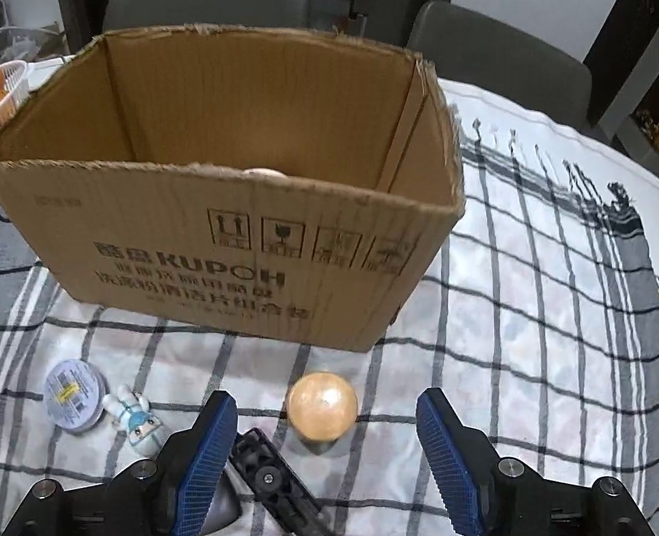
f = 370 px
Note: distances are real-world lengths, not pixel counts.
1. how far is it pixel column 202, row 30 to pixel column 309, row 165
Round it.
6 inches
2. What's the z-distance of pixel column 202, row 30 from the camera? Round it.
8 inches
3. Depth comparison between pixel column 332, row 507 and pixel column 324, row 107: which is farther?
Pixel column 324, row 107
